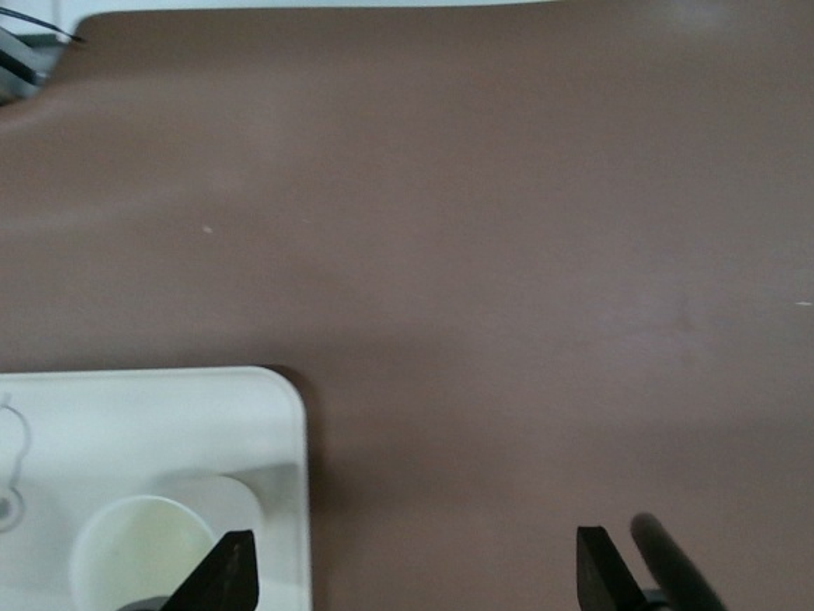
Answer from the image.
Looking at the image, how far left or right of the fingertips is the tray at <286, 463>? left 9.2 centimetres
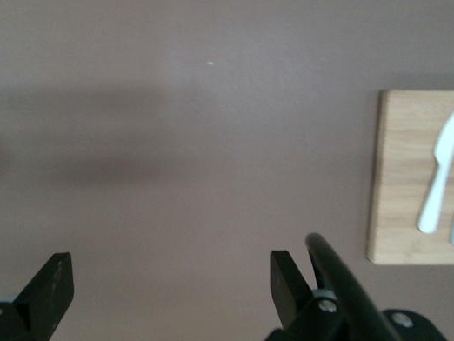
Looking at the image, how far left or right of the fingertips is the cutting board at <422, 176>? right 31.7 centimetres
